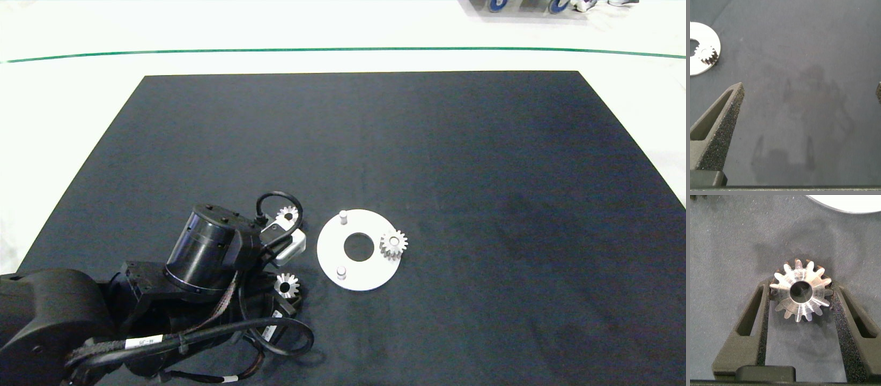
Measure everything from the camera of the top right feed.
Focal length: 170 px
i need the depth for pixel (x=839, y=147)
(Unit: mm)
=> 381 mm
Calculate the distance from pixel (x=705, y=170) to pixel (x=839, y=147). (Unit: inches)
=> 14.1 in
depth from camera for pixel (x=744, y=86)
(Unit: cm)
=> 40.7 cm
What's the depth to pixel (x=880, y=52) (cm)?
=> 45.3 cm
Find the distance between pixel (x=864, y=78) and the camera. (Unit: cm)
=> 42.9 cm
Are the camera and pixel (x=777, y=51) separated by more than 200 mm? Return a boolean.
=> true
